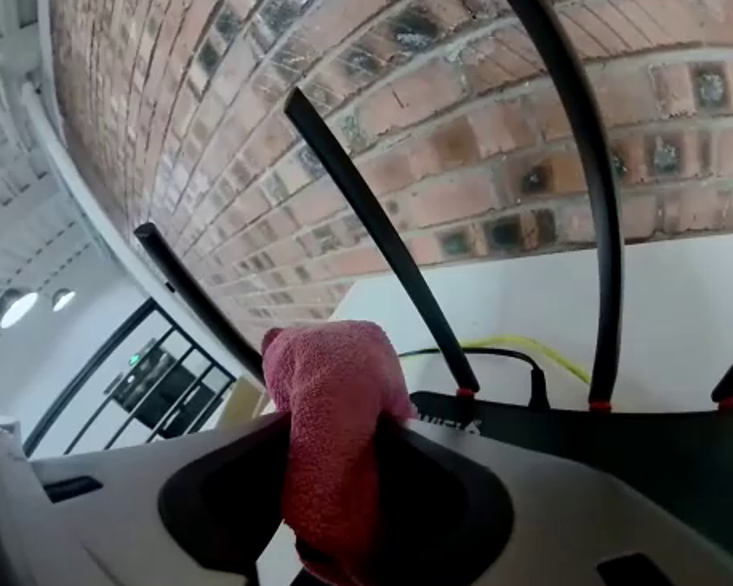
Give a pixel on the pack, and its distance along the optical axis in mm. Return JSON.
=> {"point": null, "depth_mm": null}
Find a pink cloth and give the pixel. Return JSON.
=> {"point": [328, 476]}
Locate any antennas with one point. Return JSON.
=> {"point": [399, 260]}
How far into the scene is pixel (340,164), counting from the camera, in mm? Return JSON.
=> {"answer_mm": 93}
